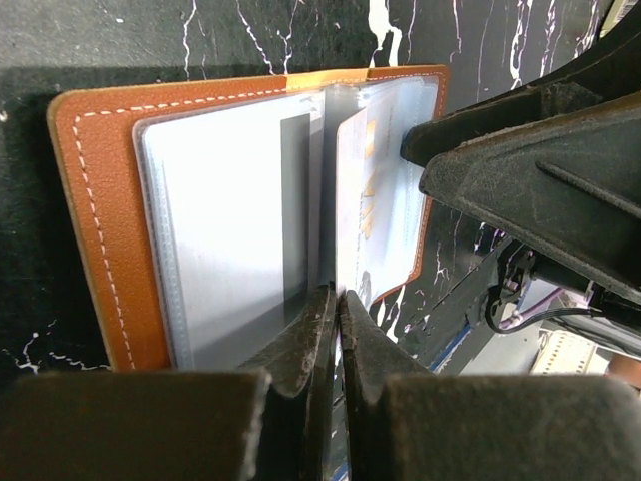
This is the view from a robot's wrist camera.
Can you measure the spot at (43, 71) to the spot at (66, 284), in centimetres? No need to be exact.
Around 4 cm
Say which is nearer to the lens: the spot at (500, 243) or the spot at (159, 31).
The spot at (159, 31)
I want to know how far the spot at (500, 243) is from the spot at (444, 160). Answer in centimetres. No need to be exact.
Around 25 cm
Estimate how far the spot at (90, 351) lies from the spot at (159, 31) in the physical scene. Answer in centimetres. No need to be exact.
Around 8 cm
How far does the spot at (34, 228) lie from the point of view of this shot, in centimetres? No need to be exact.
Around 9 cm
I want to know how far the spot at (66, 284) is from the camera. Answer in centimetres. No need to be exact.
Around 10 cm
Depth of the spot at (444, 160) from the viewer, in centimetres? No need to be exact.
Around 13 cm
